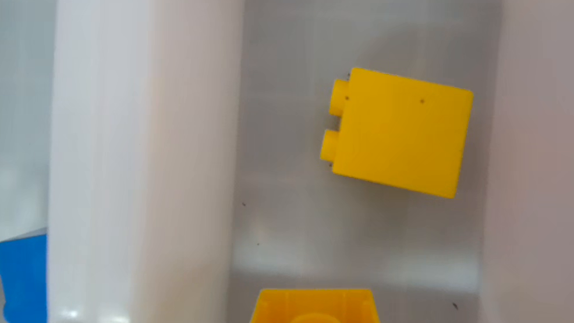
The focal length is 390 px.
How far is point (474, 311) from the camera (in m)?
0.153
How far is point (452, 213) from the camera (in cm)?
15.3
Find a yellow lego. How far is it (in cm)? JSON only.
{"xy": [397, 143], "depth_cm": 12.1}
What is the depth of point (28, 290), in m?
0.130
